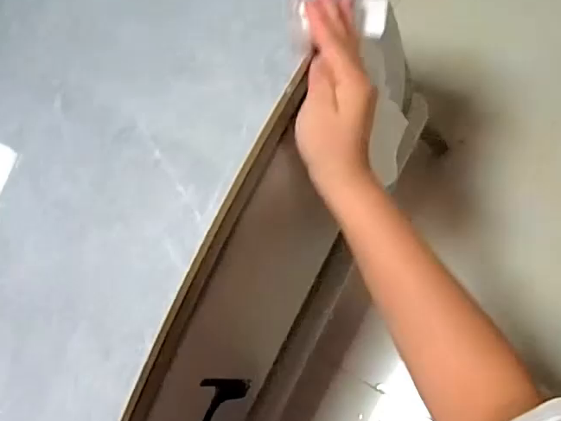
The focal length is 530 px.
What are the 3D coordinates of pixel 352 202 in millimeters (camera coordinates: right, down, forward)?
(48, -6, 355)

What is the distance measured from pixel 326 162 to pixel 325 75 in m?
0.062

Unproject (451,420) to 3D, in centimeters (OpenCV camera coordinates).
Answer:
(11.4, 13.7, 32.0)

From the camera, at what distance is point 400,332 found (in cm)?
33.9

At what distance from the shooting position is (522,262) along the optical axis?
0.717 metres

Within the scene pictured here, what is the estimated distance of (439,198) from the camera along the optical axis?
80.1cm

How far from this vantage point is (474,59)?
2.643 feet

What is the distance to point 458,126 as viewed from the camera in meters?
0.811

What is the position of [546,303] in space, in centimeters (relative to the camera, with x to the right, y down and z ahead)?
(37.9, 11.9, 68.1)

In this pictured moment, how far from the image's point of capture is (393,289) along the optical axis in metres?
0.341

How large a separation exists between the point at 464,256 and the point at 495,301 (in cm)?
8.4

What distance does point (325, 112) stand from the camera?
35.0cm

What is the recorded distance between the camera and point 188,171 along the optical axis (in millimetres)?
367

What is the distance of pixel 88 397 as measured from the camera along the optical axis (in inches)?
13.60
